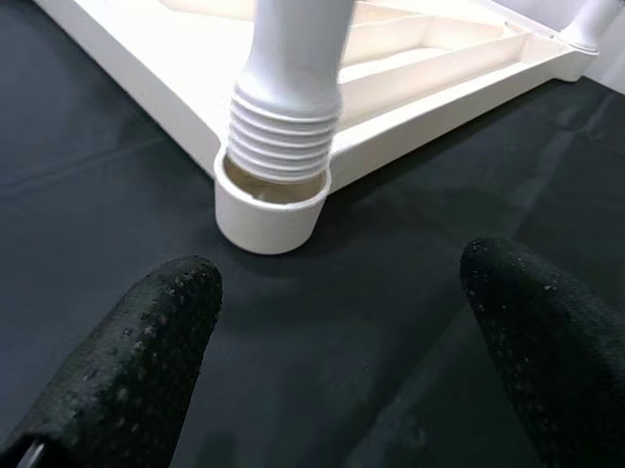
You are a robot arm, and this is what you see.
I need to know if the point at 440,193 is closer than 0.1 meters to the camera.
No.

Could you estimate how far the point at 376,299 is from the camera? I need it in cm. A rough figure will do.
19 centimeters.

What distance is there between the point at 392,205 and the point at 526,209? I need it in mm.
109 millimeters.

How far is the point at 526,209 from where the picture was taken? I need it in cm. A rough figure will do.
28 centimeters.

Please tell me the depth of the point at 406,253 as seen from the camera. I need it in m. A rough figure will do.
0.22 meters.

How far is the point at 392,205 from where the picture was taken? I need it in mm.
242 millimeters.

